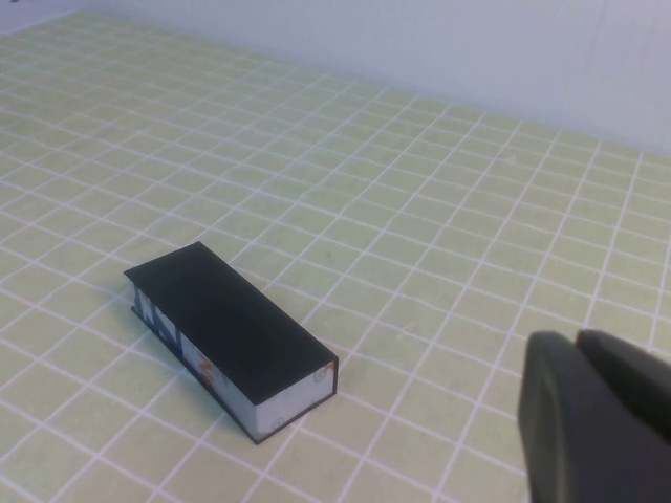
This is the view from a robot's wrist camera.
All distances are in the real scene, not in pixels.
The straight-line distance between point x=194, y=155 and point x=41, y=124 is 20 cm.
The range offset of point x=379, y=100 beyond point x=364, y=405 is 44 cm.
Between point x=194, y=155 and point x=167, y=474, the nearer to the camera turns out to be point x=167, y=474.
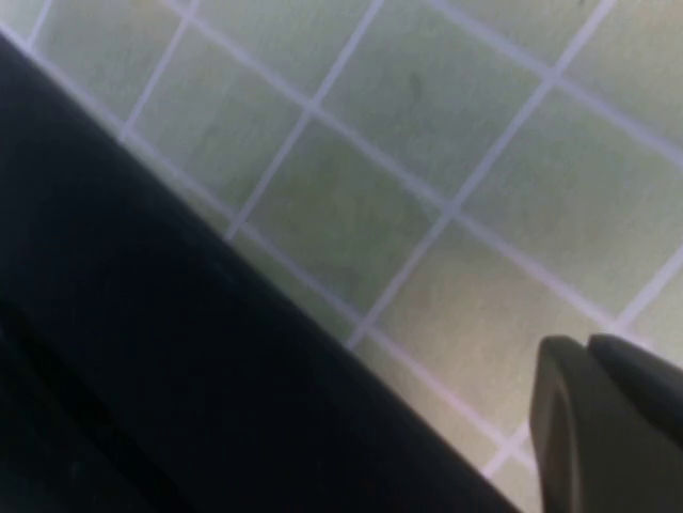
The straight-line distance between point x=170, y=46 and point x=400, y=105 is 8 cm.
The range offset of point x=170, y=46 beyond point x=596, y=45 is 4 cm.
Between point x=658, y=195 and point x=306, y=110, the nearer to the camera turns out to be point x=658, y=195.
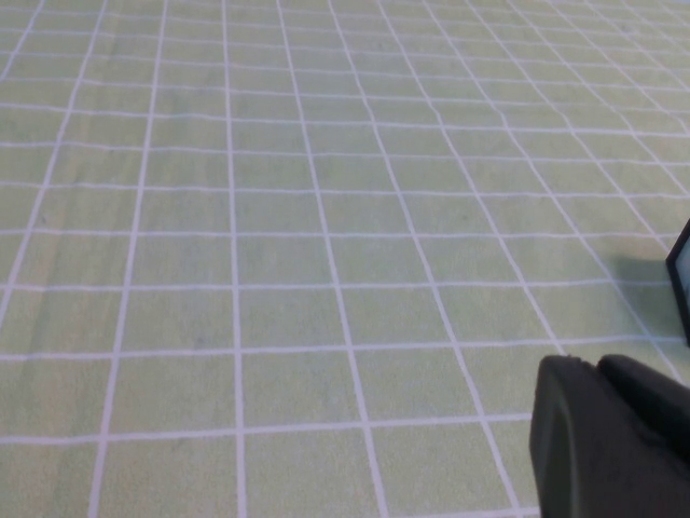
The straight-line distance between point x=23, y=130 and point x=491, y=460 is 31 cm.
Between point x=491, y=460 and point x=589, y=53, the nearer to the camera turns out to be point x=491, y=460.
